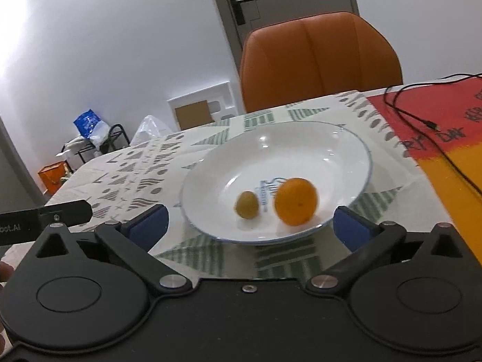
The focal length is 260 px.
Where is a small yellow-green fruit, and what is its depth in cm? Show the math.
Pixel: (247, 204)
Edges: (246, 190), (246, 219)
Size in the image = 219 - 190 = 29 px
Real size: about 2.9 cm
Depth = focal length * real size / size in the image = 260 * 2.9 / 29 = 26.0 cm
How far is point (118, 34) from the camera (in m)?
1.534
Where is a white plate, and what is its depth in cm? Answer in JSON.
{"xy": [311, 152], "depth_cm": 31.7}
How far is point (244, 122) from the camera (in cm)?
49.1
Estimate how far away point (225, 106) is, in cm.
175.2
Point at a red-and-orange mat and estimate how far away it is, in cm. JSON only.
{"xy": [471, 162], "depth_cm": 22.4}
